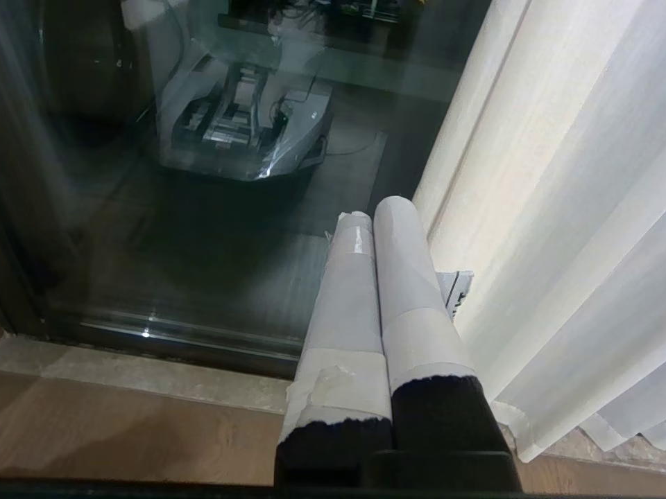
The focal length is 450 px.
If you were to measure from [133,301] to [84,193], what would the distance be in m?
0.283

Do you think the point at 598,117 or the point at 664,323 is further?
the point at 664,323

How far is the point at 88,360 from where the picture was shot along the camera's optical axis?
1001 mm

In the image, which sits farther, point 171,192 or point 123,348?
point 123,348

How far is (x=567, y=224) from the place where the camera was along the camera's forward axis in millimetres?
535

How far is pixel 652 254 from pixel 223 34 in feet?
2.164

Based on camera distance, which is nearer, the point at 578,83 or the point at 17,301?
the point at 578,83

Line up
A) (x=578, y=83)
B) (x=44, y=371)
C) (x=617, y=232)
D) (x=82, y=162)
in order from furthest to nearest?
1. (x=44, y=371)
2. (x=82, y=162)
3. (x=617, y=232)
4. (x=578, y=83)

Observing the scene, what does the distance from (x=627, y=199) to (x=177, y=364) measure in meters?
0.918

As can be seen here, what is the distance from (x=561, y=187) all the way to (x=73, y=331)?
1.011 m

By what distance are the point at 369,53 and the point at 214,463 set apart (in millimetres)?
806

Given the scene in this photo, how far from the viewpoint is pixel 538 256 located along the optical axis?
57.3 cm

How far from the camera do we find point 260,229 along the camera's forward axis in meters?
0.774

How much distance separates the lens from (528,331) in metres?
0.660

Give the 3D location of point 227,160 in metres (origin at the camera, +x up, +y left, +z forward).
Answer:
(0.134, 0.159, 0.683)

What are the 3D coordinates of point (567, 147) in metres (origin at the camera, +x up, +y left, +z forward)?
(0.105, -0.240, 0.457)

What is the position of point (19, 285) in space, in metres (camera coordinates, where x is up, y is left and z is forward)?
(-0.072, 0.631, 0.901)

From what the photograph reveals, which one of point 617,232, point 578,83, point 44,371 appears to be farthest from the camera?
point 44,371

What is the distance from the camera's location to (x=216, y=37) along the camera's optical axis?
0.559 metres

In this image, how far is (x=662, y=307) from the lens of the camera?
2.176 feet

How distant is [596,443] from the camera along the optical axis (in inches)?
41.17

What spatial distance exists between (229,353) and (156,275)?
251 millimetres

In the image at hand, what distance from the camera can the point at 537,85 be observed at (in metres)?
0.371
